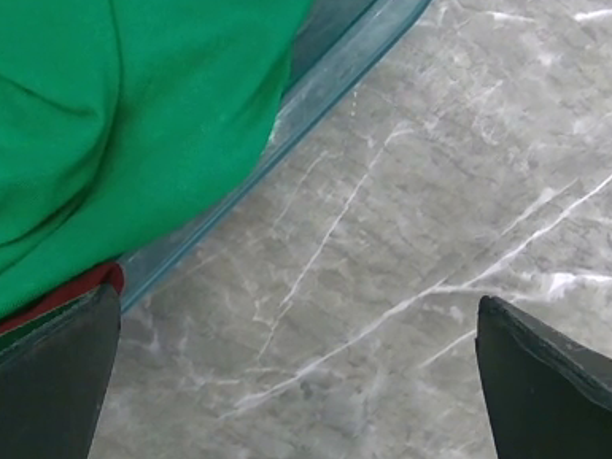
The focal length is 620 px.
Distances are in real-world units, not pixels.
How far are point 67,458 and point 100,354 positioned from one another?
0.081ft

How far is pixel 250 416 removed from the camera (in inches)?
10.91

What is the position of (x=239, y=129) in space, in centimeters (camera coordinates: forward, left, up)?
(17.8, 1.9, 2.8)

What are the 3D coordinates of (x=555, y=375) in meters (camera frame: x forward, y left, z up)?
(0.098, -0.040, -0.023)

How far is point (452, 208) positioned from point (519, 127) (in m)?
0.052

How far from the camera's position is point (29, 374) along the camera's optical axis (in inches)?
4.18

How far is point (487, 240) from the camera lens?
295mm

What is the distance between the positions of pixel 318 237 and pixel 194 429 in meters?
0.100

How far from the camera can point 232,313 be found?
27.3cm

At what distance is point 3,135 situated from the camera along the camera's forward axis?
17.1cm

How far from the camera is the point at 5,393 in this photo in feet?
0.322

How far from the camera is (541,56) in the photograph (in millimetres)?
297

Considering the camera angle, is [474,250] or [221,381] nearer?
[221,381]

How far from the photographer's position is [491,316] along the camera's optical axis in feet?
0.444

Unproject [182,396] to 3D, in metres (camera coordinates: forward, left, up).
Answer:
(0.271, 0.054, -0.072)

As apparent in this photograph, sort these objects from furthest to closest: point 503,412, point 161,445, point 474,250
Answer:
point 474,250 → point 161,445 → point 503,412

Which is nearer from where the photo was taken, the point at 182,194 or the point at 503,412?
the point at 503,412

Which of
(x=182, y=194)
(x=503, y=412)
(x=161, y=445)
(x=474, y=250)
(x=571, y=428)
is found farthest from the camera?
(x=474, y=250)

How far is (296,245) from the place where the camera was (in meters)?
0.278

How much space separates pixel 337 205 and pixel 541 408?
182mm

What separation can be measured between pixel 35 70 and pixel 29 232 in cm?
4.5

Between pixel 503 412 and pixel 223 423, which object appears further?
pixel 223 423
